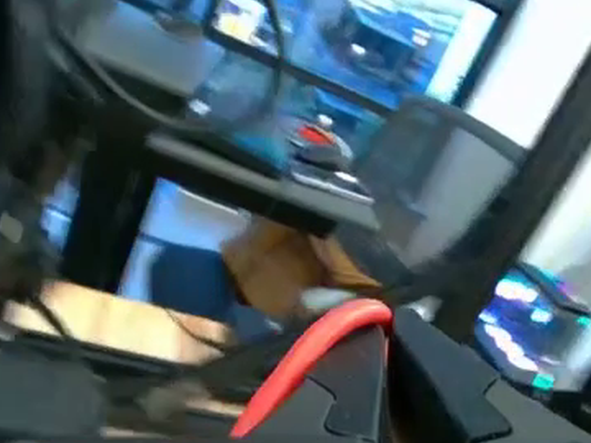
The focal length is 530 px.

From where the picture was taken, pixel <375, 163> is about 1.33 metres away.
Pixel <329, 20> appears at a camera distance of 3.27 metres.
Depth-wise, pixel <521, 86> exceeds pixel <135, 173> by 2.28 metres.
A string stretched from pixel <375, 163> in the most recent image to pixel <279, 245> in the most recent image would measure 0.32 metres.
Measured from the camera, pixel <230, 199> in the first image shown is 0.77 metres away.
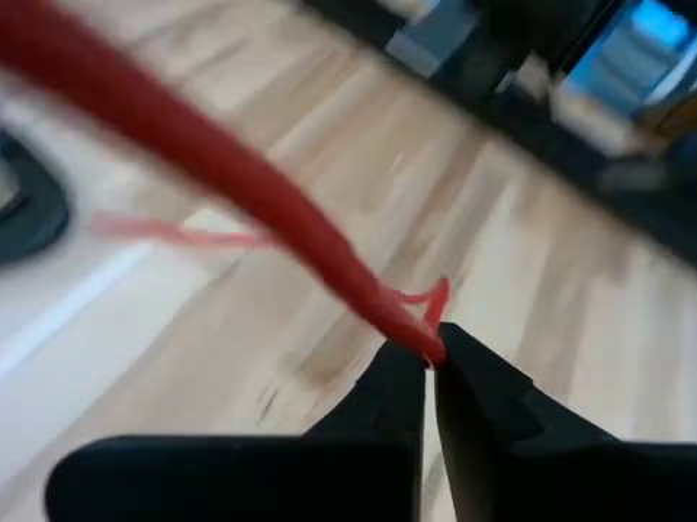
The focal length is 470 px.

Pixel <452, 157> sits 0.40 metres from the camera.
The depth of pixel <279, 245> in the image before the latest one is 1.26 metres.
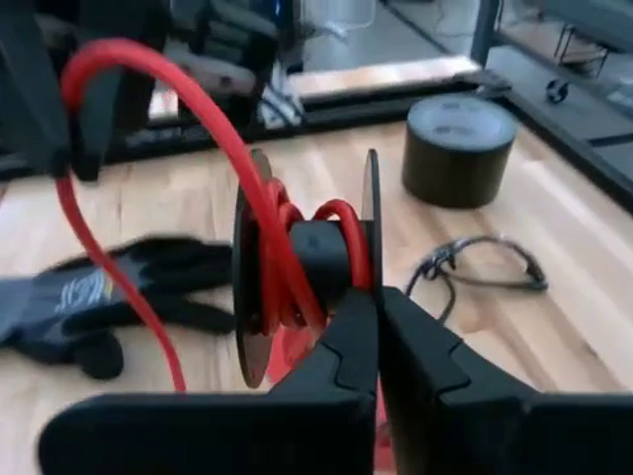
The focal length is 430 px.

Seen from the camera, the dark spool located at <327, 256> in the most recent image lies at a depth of 0.11 metres.
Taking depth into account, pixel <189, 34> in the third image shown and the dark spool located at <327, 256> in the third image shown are 0.13 metres apart.
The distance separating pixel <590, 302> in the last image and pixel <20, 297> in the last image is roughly 0.46 metres.
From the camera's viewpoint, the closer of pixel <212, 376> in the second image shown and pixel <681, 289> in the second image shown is pixel <212, 376> in the second image shown.
